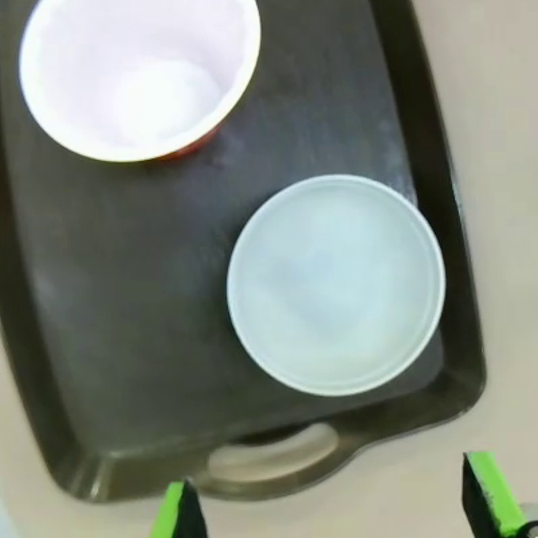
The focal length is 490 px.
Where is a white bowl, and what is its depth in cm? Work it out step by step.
Location: (336, 285)
Edges: (336, 175), (336, 396)
Size in pixels = 396 - 175 = 221 px
Real size ≈ 11.3 cm
Depth = focal length · real size / size in pixels = 490 · 11.3 / 221 = 25.1 cm
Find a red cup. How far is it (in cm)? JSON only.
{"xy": [140, 59], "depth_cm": 24.0}
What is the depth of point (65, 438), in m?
0.281
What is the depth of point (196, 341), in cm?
29.2
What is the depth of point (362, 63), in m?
0.277
